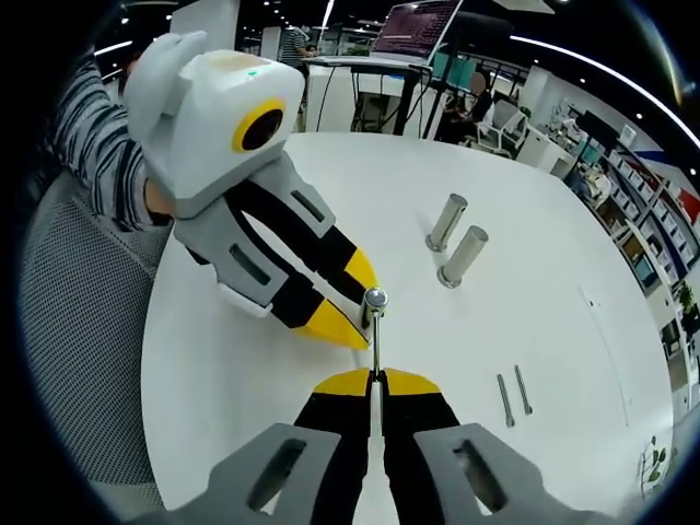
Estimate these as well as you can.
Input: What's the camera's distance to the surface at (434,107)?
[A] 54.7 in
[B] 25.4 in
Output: [A]
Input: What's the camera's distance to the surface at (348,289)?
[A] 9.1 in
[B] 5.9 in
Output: [B]
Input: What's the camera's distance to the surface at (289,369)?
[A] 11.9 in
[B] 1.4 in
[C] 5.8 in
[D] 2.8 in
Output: [C]
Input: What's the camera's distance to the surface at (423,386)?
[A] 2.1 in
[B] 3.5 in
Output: [B]
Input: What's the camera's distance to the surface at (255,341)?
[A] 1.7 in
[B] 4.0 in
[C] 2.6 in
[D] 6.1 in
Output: [D]
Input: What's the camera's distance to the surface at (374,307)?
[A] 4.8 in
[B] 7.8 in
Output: [A]
